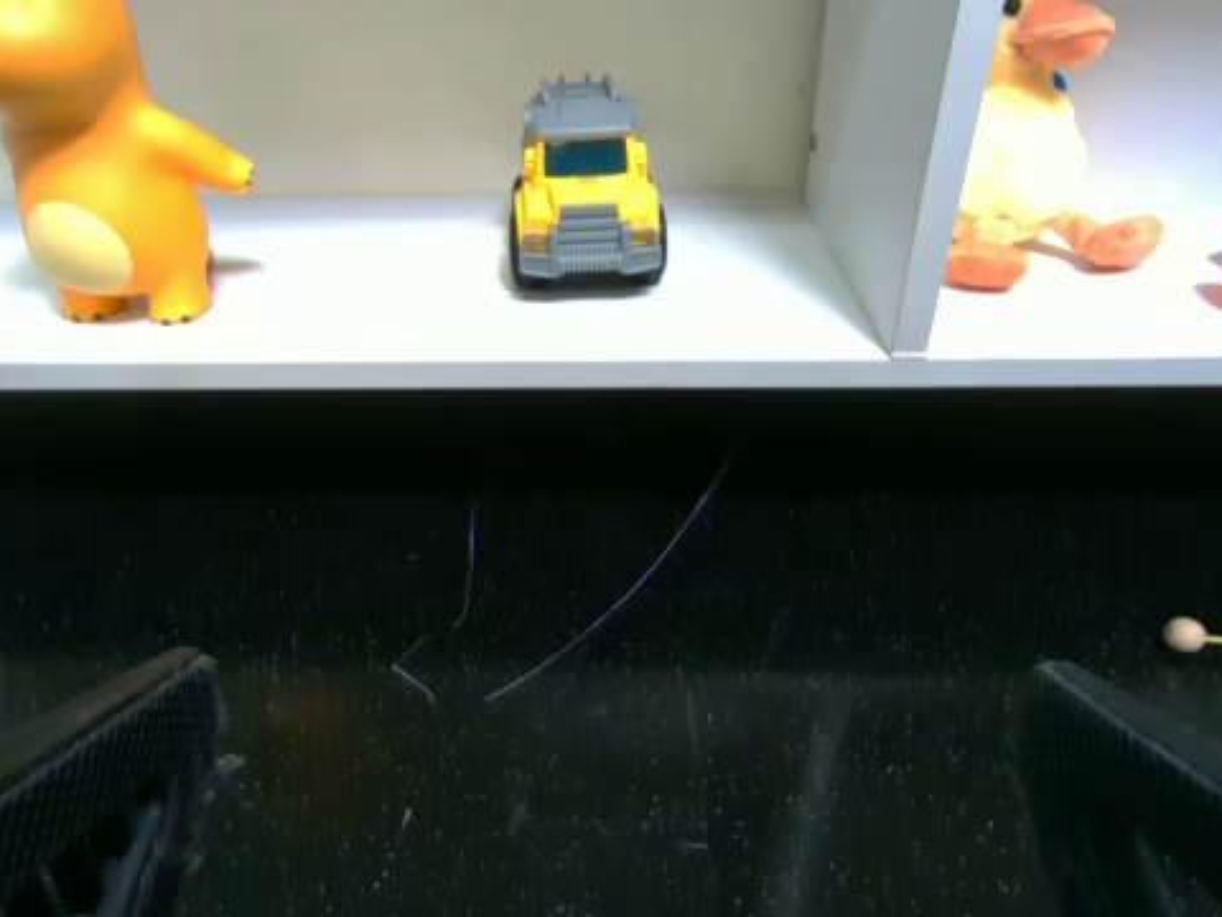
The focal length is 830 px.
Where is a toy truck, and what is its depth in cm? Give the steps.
Pixel: (589, 215)
Edge pixels: (514, 185), (649, 179)
Span in the image = √((649 - 514)² + (185 - 179)²) = 135 px
Real span ≈ 5.3 cm
Depth = focal length · real span / span in the image = 830 · 5.3 / 135 = 32.6 cm
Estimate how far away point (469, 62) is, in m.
0.418
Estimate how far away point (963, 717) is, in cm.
27.9
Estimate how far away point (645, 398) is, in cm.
46.8
